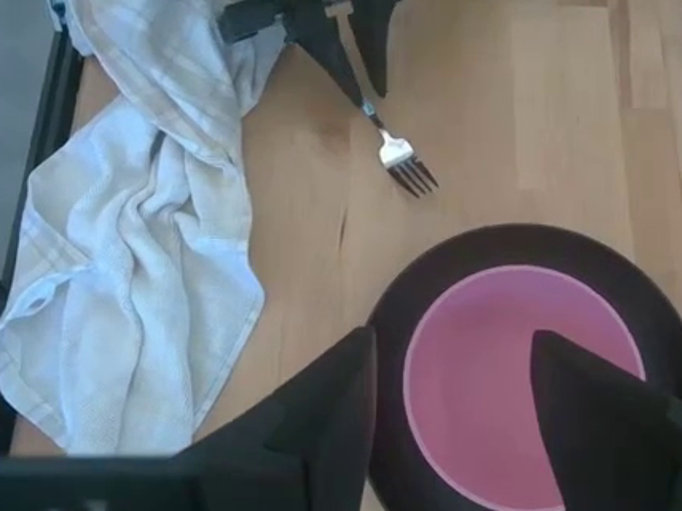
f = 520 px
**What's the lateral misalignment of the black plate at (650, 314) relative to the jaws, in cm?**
16.5 cm to the right

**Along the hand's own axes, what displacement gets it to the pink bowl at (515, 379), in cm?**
6.5 cm to the right / 14.9 cm down / 23.2 cm forward

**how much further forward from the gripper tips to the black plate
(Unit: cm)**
~25.0 cm

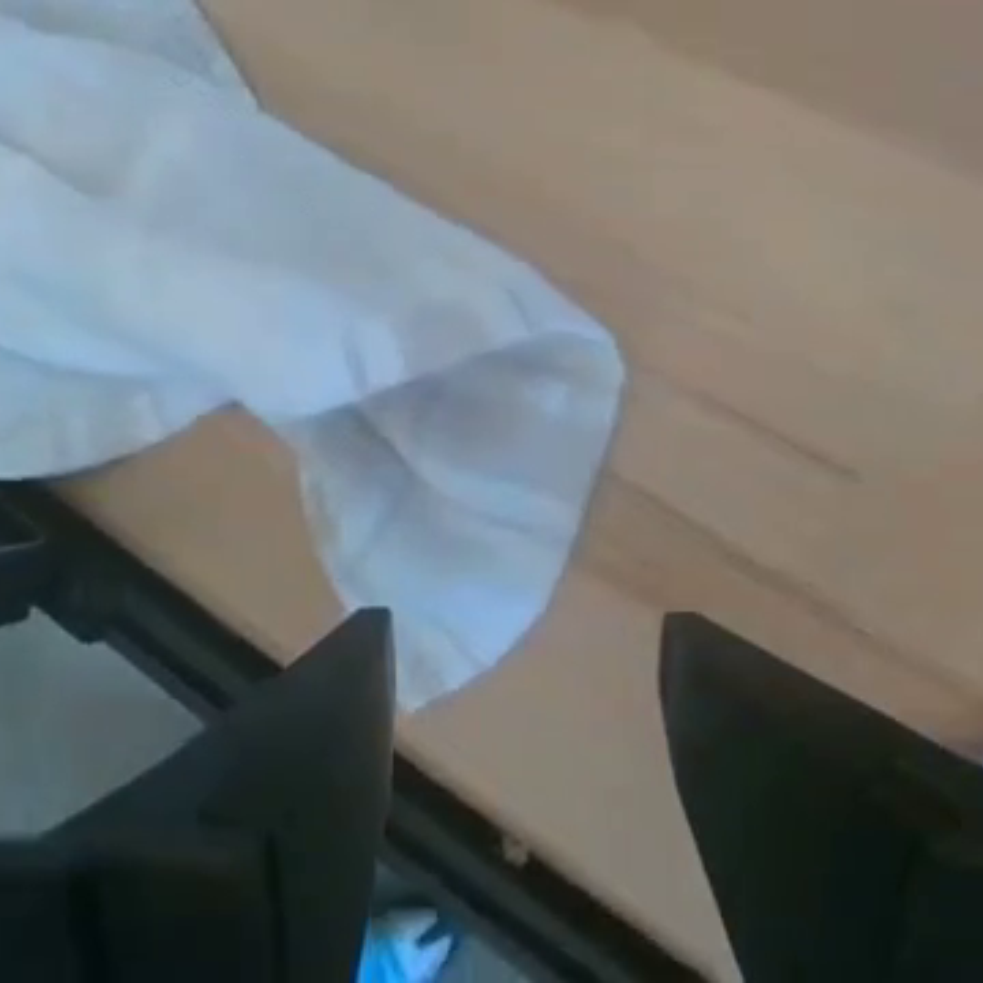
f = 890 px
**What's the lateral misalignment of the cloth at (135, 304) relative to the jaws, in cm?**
8.7 cm to the left

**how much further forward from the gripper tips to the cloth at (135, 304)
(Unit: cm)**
~11.4 cm

